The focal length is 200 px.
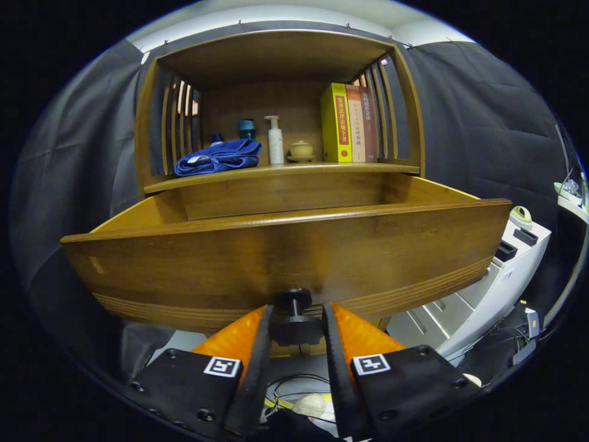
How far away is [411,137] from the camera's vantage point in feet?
1.082

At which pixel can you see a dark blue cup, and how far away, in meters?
[247, 127], 0.566 meters

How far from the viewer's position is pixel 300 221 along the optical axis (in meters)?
0.124

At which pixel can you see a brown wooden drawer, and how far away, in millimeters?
[287,252], 131 millimeters

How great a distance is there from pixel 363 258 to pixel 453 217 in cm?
9.4

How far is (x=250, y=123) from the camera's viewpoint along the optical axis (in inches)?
22.16

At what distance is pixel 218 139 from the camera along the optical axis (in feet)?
1.907

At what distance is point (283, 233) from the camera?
0.126 metres

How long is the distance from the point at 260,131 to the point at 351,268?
64.5 cm

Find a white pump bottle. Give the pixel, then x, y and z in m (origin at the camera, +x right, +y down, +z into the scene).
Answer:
[275,141], at (-0.063, -0.297, 0.606)

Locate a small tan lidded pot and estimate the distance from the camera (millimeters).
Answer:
[300,150], 585 millimeters

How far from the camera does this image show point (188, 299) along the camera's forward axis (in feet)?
0.468

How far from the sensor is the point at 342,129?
47.6 centimetres

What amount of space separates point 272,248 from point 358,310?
0.103m

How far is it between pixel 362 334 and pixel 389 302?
8.8 cm

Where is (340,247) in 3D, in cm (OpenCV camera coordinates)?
(3.2, 2.1, 13.4)

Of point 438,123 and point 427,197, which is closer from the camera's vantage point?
point 427,197

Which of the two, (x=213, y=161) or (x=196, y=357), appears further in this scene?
(x=213, y=161)

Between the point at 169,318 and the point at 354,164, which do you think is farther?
the point at 354,164

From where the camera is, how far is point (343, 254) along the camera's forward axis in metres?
0.136

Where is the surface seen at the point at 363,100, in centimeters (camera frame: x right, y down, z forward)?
(19.3, -39.8, 45.1)

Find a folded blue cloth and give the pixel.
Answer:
(219, 156)
